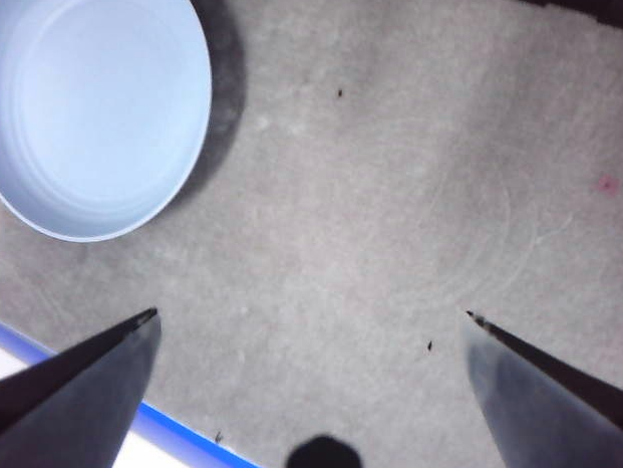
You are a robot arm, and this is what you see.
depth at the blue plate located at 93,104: 331 mm.
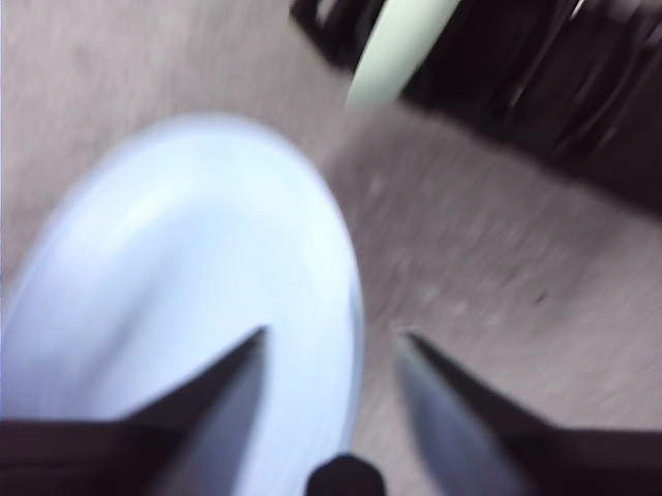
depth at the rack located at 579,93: 317 mm.
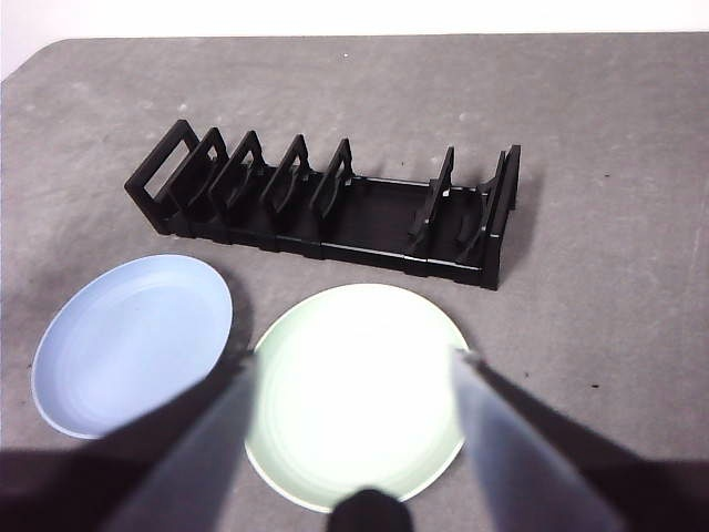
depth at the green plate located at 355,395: 432 mm.
